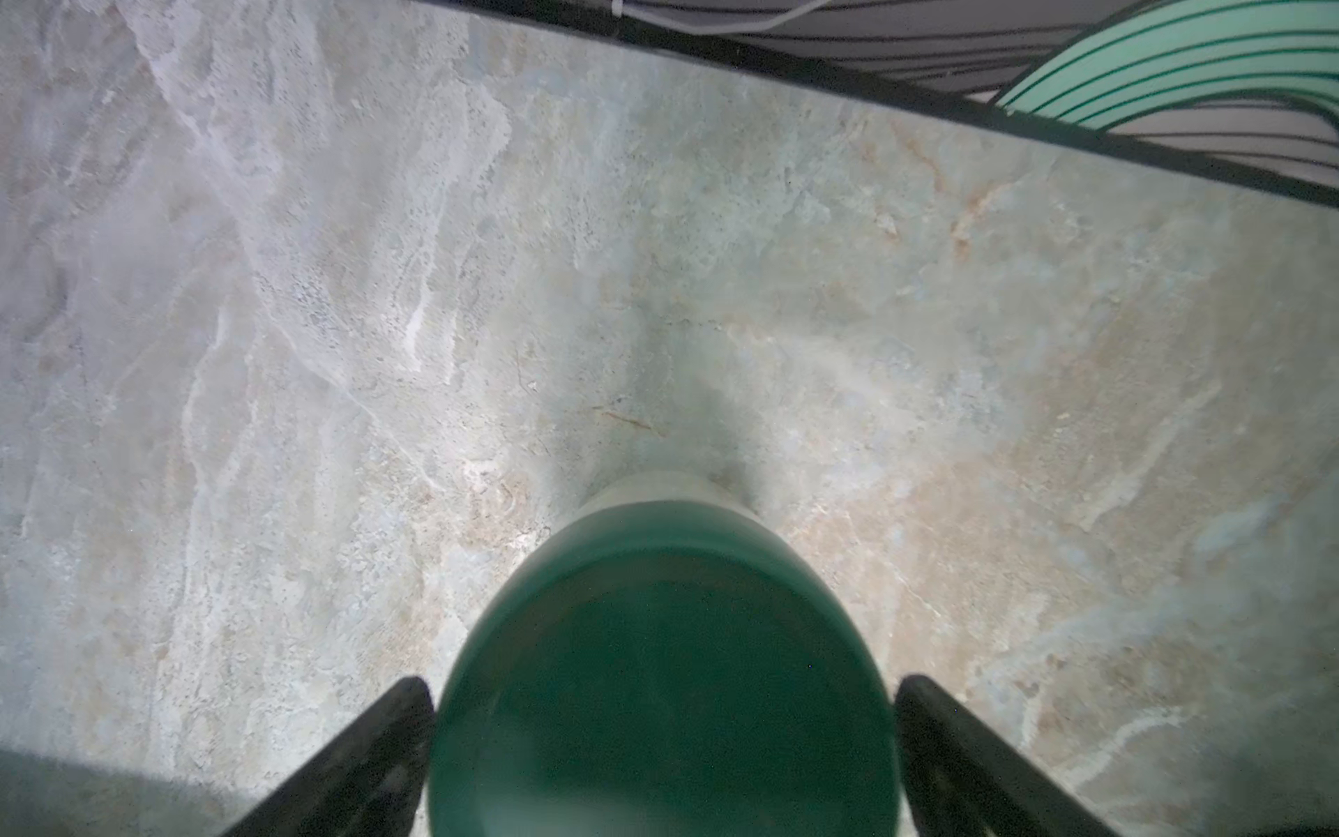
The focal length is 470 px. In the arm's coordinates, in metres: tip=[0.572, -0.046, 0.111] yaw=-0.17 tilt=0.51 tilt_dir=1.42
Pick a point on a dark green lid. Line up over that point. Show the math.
Dark green lid: at (662, 695)
Spot straight below the gripper: (661, 693)
Offset right in the picture ≈ 0.001 m
Offset up in the picture ≈ 0.008 m
Picture right, in the arm's axes = (cos(yaw), sin(yaw)) = (cos(-0.17), sin(-0.17)) = (0.986, -0.169)
Picture up, in the arm's axes = (-sin(yaw), cos(yaw)) = (0.169, 0.986)
Move = offset right × picture right + offset up × picture up = 0.001 × (0.986, -0.169) + 0.008 × (0.169, 0.986) = (0.002, 0.008) m
Target = tip + move = (0.572, -0.046) + (0.002, 0.008) = (0.574, -0.038) m
Distance to move = √(0.002² + 0.008²) = 0.008 m
Lined up to begin with (within 0.02 m)? 0.008 < 0.02, so yes
